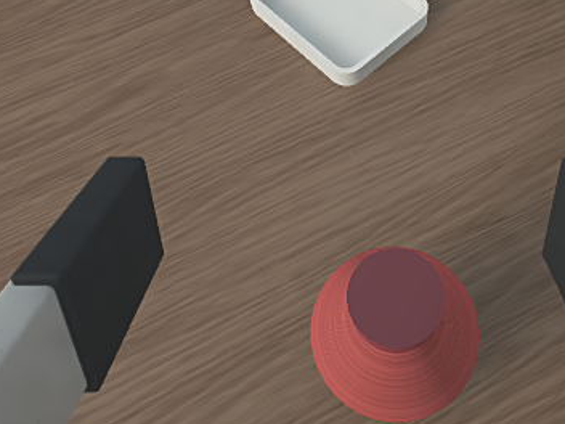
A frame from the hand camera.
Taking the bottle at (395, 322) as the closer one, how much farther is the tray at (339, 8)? 0.292 metres
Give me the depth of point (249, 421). 0.354 metres
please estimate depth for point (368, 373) 0.194 metres
